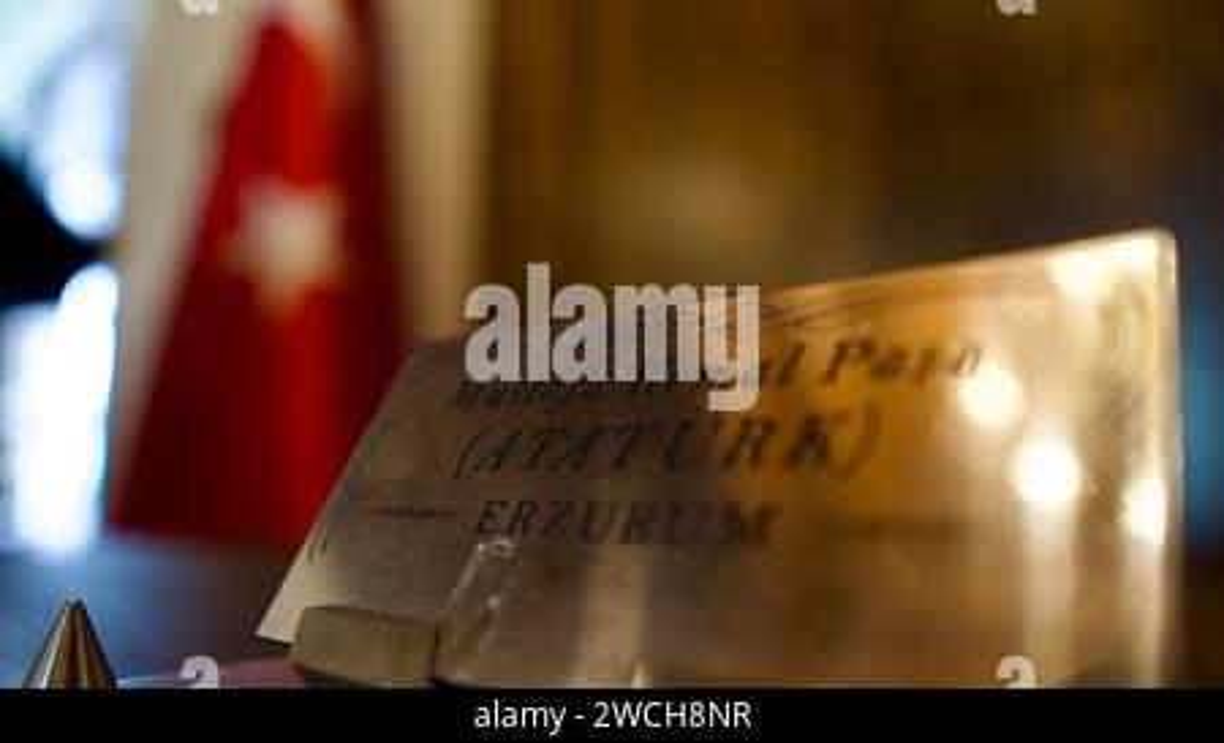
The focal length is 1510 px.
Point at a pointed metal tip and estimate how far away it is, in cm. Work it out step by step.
Position in the image: (72, 654)
Opposite edges: (63, 687), (80, 602)
Size in pixels = sqrt((80 - 63)^2 + (687 - 602)^2) = 87 px
Actual size: about 1.7 cm
Distance from the camera = focal length * actual size / size in pixels = 1510 * 1.7 / 87 = 29.5 cm
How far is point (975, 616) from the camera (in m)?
0.273
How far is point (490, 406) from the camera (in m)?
0.298
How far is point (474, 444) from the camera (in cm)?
29.8
